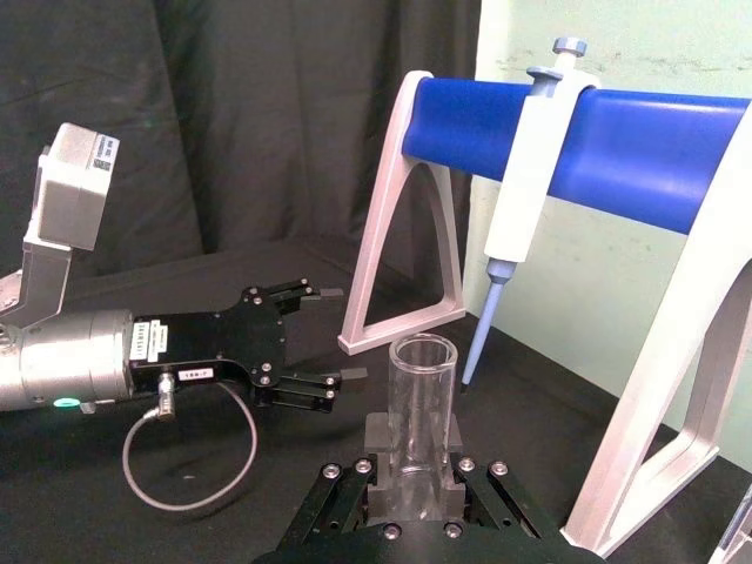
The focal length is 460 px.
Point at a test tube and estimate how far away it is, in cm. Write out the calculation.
Pixel: (424, 357)
Edges: (389, 426), (449, 428)
Size in the image = √((449 − 389)² + (428 − 426)²) = 60 px
True size ≈ 1.8 cm
Depth = focal length × true size ÷ size in the image = 460 × 1.8 ÷ 60 = 13.8 cm
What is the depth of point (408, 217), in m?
0.873
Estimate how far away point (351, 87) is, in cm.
72.2
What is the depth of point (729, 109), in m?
0.226
